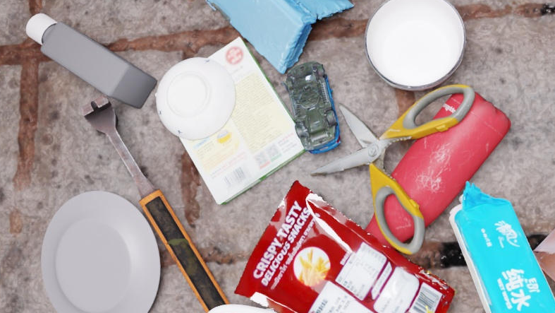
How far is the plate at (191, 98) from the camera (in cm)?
79.2
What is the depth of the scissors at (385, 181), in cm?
71.2
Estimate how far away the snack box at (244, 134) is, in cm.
80.5
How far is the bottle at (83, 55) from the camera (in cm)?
82.9
